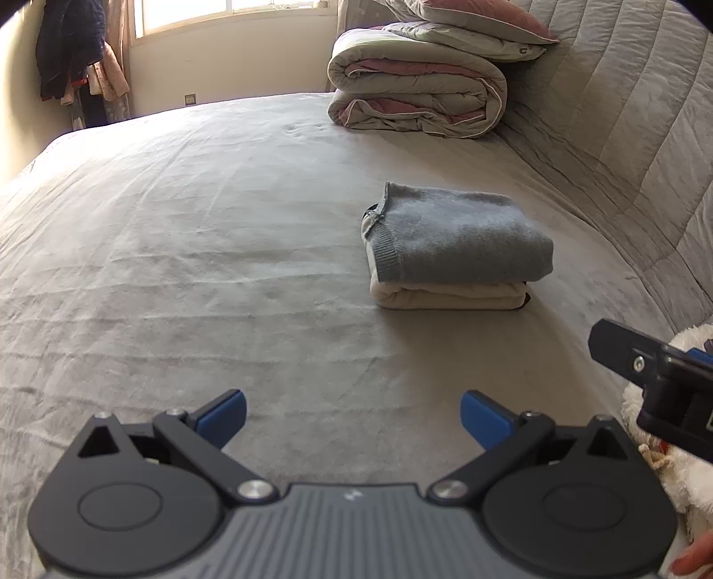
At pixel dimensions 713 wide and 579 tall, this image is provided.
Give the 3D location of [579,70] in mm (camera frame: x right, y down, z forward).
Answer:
(570, -613, 515)

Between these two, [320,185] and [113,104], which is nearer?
[320,185]

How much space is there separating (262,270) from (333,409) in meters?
0.21

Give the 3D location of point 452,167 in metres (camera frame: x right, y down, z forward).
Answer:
(0.216, -0.316, 0.647)

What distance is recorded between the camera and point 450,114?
778mm

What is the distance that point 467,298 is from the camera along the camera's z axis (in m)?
0.36

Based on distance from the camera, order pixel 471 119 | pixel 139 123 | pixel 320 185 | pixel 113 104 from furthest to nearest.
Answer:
pixel 113 104
pixel 139 123
pixel 471 119
pixel 320 185

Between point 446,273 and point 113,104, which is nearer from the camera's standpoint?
point 446,273

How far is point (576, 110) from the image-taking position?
55.4 centimetres

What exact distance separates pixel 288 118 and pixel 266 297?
0.76 meters

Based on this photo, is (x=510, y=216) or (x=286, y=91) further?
(x=286, y=91)

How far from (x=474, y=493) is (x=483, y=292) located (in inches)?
12.66

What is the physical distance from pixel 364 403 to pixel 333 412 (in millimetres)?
30

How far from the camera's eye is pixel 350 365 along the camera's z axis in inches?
12.82

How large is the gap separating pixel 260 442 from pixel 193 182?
0.55 m

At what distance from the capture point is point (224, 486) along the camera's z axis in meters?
0.06

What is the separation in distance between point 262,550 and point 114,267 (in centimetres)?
51.6

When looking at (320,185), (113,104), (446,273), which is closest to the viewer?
(446,273)

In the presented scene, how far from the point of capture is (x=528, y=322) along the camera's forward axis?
36.6 centimetres

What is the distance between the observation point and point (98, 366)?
29.8cm

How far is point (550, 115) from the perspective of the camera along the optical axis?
0.64m

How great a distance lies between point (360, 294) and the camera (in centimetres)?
38.9

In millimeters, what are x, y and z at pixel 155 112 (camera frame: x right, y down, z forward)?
(-1453, -1490, 1801)
